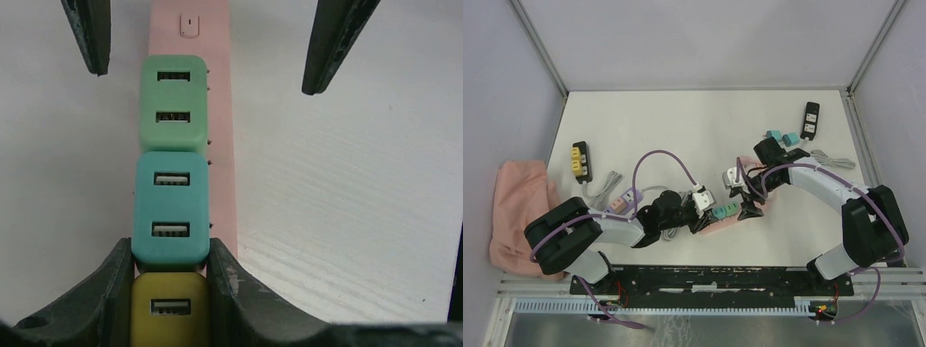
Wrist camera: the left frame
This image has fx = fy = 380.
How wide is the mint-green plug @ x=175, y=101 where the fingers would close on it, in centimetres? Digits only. 2.5
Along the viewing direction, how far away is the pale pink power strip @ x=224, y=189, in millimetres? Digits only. 182
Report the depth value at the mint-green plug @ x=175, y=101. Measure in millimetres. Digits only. 139
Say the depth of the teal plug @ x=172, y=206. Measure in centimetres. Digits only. 12.6
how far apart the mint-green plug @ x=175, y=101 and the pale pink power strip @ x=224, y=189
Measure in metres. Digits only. 0.058
